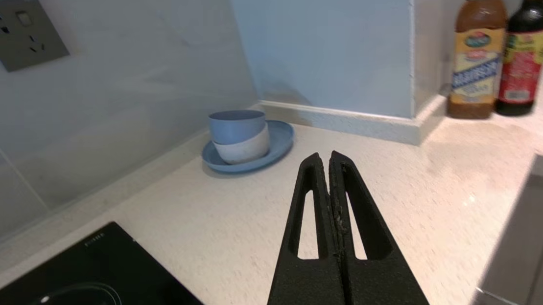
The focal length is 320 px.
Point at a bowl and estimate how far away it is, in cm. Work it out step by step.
Pixel: (236, 125)
Edge pixels: (209, 129), (265, 124)
Size in the image = √((265 - 209)² + (129 - 124)²) = 56 px
True size ≈ 10.2 cm
Depth = focal length · true size / size in the image = 320 · 10.2 / 56 = 58.3 cm
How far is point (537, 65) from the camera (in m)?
0.514
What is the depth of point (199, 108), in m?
0.706
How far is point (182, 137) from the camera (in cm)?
69.7
